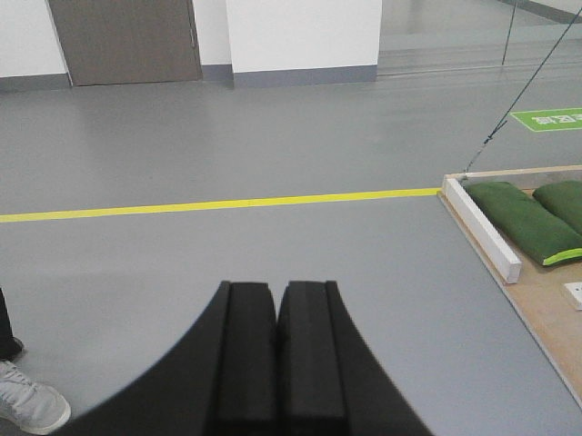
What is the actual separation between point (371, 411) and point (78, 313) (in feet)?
4.630

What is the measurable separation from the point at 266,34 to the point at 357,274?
191.5 centimetres

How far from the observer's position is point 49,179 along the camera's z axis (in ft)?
6.732

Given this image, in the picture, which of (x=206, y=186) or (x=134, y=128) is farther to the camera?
(x=134, y=128)

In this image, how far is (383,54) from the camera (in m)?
3.057

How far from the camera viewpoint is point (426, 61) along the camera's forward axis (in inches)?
121.81

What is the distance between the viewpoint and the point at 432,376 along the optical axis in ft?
3.578

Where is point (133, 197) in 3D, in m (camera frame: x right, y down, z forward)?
(-0.611, -0.001, 1.877)

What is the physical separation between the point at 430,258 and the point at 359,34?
6.034ft

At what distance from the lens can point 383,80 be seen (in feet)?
9.714

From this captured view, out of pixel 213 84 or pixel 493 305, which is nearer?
pixel 493 305

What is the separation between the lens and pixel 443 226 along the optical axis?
1.597m

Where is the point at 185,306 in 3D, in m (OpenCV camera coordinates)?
(-0.280, 0.321, 1.327)

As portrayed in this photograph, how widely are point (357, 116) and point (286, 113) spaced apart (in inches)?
15.91

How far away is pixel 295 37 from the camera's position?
282.4 centimetres

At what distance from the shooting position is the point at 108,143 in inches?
92.84

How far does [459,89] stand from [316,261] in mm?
1817

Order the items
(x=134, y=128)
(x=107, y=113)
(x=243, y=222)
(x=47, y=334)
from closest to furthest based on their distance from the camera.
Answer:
(x=47, y=334) → (x=243, y=222) → (x=134, y=128) → (x=107, y=113)

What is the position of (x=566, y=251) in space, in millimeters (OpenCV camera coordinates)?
(854, 159, 1348)

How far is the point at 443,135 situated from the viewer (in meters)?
2.216

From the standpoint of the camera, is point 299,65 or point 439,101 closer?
point 439,101

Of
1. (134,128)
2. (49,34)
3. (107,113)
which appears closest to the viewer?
(134,128)

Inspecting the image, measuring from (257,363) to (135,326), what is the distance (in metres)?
1.279
